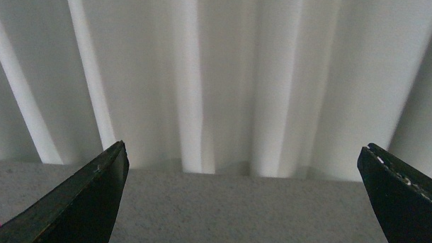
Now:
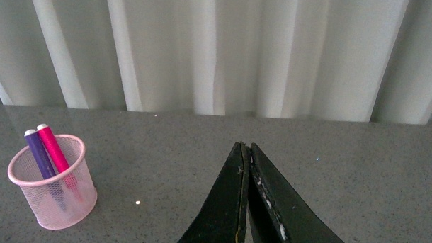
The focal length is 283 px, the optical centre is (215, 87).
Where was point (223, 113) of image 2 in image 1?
[213, 171]
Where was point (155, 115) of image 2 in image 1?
[136, 173]
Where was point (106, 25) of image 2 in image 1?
[82, 75]
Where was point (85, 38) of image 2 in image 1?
[58, 91]
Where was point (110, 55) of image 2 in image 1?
[88, 106]
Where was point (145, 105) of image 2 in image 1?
hidden
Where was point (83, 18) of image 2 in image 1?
[56, 69]
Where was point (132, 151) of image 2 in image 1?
hidden
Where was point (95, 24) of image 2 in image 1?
[69, 75]
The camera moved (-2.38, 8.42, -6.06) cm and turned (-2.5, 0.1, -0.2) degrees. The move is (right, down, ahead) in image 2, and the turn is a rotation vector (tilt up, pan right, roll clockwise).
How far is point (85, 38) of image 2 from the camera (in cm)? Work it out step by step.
Match in image 1: (58, 91)
Lens distortion: small
With the camera's turn undone = (58, 91) rotated by (2.5, -0.1, 0.2) degrees = (57, 78)
Parallax in y = 78 - 38 = 40 px
Pixels from centre = 78 - 87 = -9 px
Depth = (focal length · move down - pixels from centre · move ahead) / parallax = (283 · 8.42 - (-9) · (-6.06)) / 40 = (2382.86 - 54.54) / 40 = 2328.32 / 40 = 58.2 cm
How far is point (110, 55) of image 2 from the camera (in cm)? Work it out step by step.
Match in image 1: (88, 106)
Lens distortion: small
With the camera's turn undone = (88, 106) rotated by (2.5, -0.1, 0.2) degrees = (88, 93)
Parallax in y = 93 - 55 = 38 px
Pixels from centre = 93 - 87 = 6 px
Depth = (focal length · move down - pixels from centre · move ahead) / parallax = (283 · 8.42 - 6 · (-6.06)) / 38 = (2382.86 - (-36.36)) / 38 = 2419.22 / 38 = 63.7 cm
